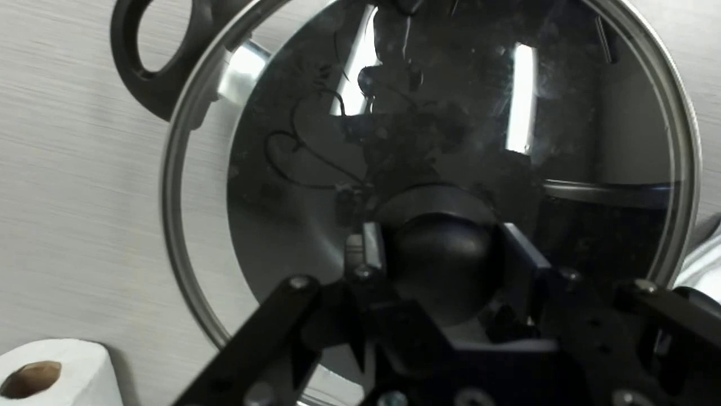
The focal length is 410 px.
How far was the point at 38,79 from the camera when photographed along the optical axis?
311 millimetres

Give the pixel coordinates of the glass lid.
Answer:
(445,149)

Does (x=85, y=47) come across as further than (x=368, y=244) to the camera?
Yes

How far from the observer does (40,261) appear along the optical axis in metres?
0.365

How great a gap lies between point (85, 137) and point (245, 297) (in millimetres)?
181

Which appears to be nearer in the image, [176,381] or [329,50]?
[329,50]

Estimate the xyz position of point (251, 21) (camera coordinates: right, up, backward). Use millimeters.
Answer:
(-47, 78, -178)

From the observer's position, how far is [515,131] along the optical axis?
19.1 cm

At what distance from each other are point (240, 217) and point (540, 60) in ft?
0.511

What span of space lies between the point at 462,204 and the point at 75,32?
1.016 ft

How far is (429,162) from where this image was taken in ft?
0.634

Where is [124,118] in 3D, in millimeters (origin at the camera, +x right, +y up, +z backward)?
(-182, 66, -319)

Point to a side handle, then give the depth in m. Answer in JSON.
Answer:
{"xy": [166, 91], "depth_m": 0.190}

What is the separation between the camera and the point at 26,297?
1.239 feet

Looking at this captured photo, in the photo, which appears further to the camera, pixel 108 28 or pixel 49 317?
pixel 49 317

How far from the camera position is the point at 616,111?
190 mm

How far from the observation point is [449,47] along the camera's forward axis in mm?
182

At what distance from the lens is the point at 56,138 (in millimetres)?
326

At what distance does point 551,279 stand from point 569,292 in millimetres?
10
